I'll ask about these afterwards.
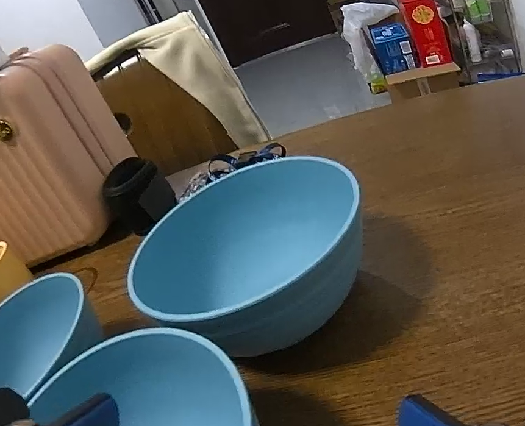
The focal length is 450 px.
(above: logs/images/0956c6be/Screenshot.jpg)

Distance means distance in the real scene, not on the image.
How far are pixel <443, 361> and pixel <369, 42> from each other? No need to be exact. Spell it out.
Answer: one hundred ninety-one centimetres
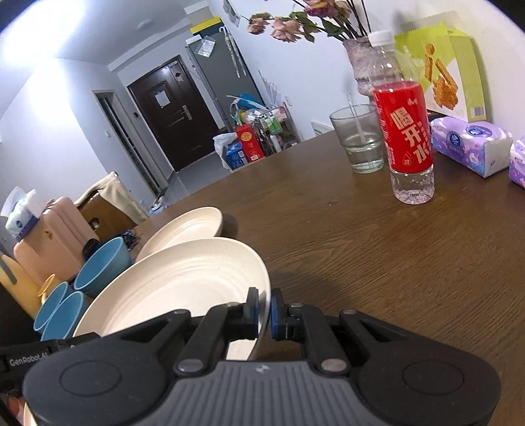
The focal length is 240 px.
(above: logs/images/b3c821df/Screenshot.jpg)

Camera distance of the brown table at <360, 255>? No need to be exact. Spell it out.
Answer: twenty-seven centimetres
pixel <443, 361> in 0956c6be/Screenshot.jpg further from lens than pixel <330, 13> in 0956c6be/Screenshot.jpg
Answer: no
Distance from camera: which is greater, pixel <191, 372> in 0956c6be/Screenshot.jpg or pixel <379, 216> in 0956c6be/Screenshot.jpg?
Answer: pixel <379, 216> in 0956c6be/Screenshot.jpg
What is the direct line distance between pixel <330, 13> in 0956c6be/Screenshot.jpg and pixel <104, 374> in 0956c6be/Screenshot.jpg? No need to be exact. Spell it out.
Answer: four hundred eighty-four centimetres
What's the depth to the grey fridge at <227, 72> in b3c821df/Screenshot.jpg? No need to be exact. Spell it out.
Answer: two hundred fifty-one centimetres
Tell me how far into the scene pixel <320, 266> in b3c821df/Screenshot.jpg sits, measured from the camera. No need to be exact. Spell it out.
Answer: twenty-nine centimetres
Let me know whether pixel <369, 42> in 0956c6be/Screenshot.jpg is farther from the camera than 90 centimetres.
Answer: yes
